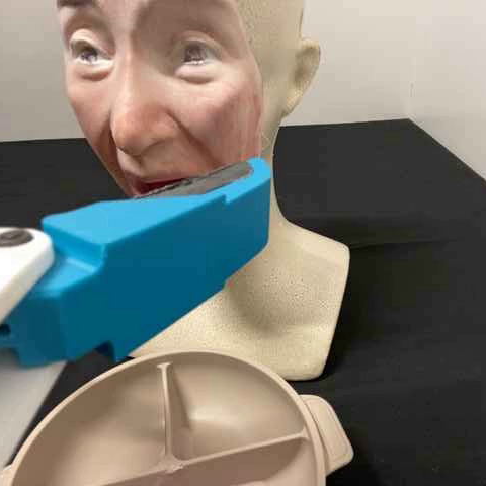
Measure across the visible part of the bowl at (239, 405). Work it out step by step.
True span: about 18.6 cm
Edge pixels: (45, 418), (337, 418)
Apparent span = 337 - 45 = 292 px
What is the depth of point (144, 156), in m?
0.223
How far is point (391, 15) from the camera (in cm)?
85.5
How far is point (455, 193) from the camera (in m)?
0.636
